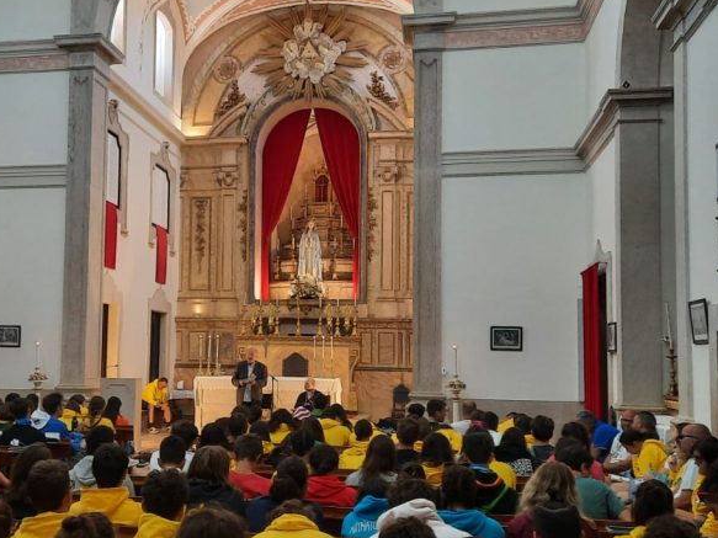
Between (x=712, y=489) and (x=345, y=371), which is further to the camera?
(x=345, y=371)

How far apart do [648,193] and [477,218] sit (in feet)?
11.3

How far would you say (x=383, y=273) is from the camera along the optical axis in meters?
21.8

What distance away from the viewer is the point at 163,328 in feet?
67.5

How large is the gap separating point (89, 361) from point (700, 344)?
361 inches

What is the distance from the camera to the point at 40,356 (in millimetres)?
14104

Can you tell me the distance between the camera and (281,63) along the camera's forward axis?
73.4ft

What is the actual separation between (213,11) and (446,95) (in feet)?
29.8

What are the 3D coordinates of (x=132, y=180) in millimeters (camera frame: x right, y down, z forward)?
(-4359, -1712, 18092)

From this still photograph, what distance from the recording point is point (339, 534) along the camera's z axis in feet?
17.5

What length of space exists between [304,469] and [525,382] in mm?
8936

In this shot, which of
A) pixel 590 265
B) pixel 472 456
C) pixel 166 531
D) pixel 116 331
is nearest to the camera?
pixel 166 531

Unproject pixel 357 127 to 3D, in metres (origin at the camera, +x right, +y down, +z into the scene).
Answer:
(-0.05, -3.29, 22.37)

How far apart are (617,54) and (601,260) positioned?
2.48 m

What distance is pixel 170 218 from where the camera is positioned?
21146 mm

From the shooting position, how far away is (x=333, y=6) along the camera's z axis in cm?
2184

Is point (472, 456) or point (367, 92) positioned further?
point (367, 92)

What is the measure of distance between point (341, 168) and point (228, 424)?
1473 centimetres

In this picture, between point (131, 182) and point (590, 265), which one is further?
point (131, 182)

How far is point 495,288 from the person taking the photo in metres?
13.7

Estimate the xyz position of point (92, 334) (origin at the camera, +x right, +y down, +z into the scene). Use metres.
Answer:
(-4.07, 1.00, 14.31)

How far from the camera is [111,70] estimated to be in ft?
53.1

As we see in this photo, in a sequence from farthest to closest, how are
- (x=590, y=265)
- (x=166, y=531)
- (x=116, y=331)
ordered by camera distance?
(x=116, y=331) → (x=590, y=265) → (x=166, y=531)
